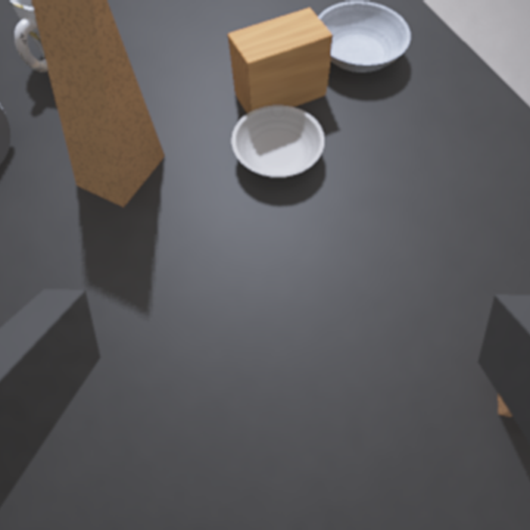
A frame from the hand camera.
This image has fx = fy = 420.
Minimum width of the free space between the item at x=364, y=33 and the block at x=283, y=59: 0.01 metres
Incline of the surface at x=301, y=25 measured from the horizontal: 0°
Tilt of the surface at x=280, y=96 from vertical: 0°
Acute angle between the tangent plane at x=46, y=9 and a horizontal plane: 70°
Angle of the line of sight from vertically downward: 26°
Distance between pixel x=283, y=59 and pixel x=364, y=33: 0.16 metres
